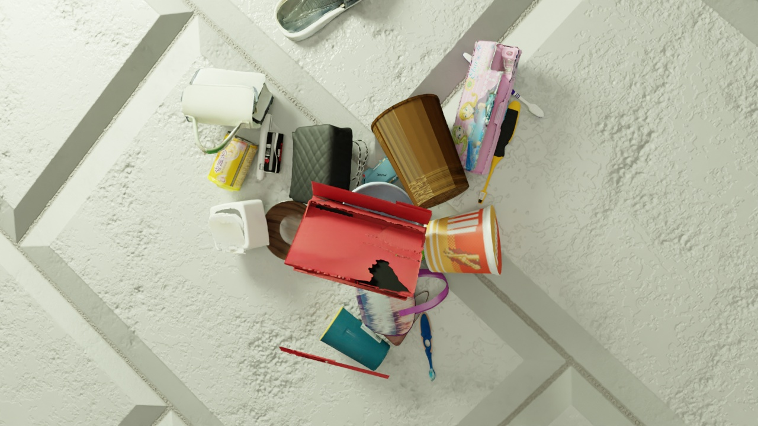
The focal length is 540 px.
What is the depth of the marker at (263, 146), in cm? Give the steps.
Edges: (267, 113), (258, 181)
True size across the view ≈ 13.5 cm
Apparent size = √((267 - 258)² + (181 - 113)²) = 69 px
Depth = focal length × true size / apparent size = 540 × 13.5 / 69 = 105.7 cm
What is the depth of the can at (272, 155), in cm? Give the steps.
Edges: (275, 132), (271, 172)
True size across the view ≈ 8.0 cm
Apparent size = √((275 - 271)² + (172 - 132)²) = 40 px
Depth = focal length × true size / apparent size = 540 × 8.0 / 40 = 108.0 cm
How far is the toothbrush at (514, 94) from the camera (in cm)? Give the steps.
Edges: (462, 55), (543, 116)
True size across the view ≈ 18.6 cm
Apparent size = √((543 - 462)² + (116 - 55)²) = 101 px
Depth = focal length × true size / apparent size = 540 × 18.6 / 101 = 99.4 cm
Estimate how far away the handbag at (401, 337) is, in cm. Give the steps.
Edges: (428, 293), (388, 342)
True size across the view ≈ 12.1 cm
Apparent size = √((428 - 388)² + (342 - 293)²) = 63 px
Depth = focal length × true size / apparent size = 540 × 12.1 / 63 = 103.7 cm
